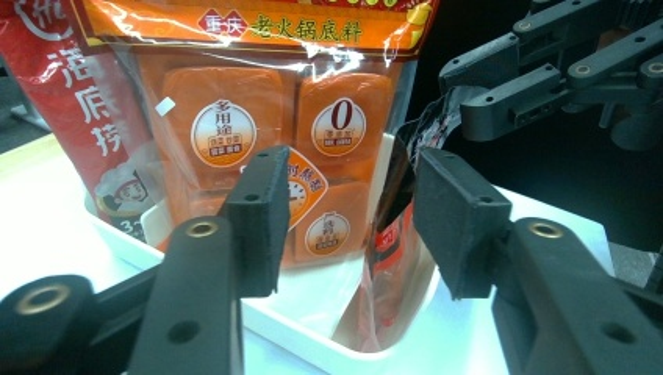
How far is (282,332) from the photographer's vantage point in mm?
185

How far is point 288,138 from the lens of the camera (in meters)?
0.199

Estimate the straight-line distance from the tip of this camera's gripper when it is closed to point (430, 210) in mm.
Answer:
28

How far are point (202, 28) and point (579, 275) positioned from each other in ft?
0.563

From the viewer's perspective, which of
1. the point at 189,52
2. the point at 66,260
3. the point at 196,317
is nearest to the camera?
the point at 196,317

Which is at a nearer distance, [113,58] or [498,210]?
[498,210]

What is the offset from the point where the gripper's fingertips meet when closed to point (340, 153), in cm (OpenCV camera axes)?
(0.1, -1.7, 10.6)

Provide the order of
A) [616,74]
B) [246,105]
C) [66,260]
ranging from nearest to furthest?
[616,74] < [246,105] < [66,260]

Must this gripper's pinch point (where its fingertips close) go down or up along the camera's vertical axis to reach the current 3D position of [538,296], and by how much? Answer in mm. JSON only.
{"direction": "down", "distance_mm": 24}

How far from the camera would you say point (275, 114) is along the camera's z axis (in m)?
0.190

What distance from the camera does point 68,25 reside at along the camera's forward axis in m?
0.161

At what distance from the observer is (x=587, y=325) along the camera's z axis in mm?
51

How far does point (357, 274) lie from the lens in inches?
10.30

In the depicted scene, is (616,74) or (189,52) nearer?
(616,74)

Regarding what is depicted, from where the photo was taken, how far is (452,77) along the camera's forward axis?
0.543ft

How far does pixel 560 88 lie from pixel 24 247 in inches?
13.77

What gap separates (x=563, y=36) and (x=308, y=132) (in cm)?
14.2

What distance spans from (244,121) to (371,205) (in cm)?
11.3

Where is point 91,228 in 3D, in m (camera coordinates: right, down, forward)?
(-0.190, 0.032, 0.267)

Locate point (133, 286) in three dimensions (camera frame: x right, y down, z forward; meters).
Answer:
(-0.041, 0.021, 0.070)

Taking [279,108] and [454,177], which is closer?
[454,177]

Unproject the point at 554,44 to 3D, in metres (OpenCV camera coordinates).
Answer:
(0.116, -0.075, 0.175)

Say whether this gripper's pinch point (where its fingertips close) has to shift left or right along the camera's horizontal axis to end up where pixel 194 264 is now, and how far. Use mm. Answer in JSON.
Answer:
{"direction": "left", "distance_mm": 31}

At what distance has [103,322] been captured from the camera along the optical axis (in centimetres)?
6.5

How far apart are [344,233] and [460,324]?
105 mm

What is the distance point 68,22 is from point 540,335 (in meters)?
0.216

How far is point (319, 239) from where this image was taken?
0.241 metres
